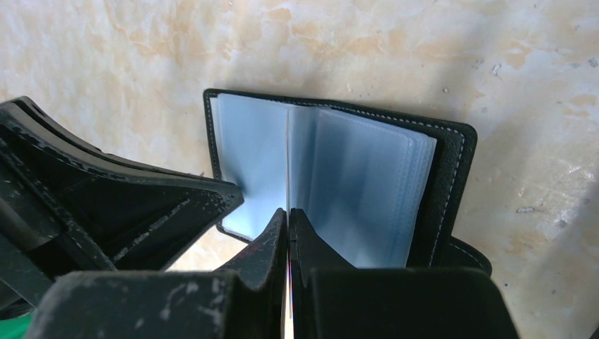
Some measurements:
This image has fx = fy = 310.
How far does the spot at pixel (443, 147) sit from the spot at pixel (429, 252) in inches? ~2.0 inches
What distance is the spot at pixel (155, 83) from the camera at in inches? ~9.0 inches
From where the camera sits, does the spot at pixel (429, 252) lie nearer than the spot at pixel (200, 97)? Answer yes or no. yes
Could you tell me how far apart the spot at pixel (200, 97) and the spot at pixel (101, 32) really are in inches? ~4.9 inches
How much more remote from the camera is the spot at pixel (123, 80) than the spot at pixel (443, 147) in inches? ~4.7 inches
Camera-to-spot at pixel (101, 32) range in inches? ~9.8 inches
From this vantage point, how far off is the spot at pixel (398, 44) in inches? ~5.3 inches
